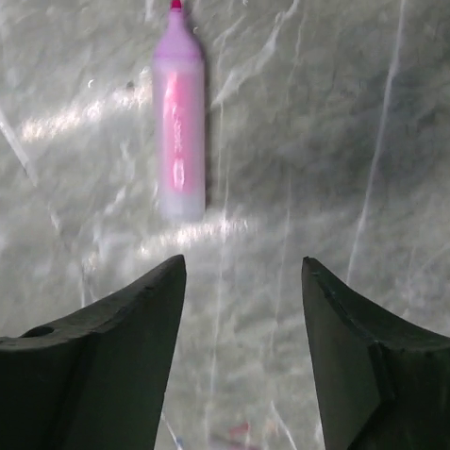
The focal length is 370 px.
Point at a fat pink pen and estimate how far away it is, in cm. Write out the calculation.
Pixel: (177, 63)
Edge pixels: (154, 110), (203, 109)
Apparent size = √((203 - 154)² + (110 - 109)²) = 49 px
Physical size ≈ 2.3 cm
Distance = focal length · physical size / apparent size = 370 · 2.3 / 49 = 17.4 cm
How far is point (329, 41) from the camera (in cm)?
17.1
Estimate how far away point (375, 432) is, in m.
0.063
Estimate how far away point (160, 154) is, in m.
0.179
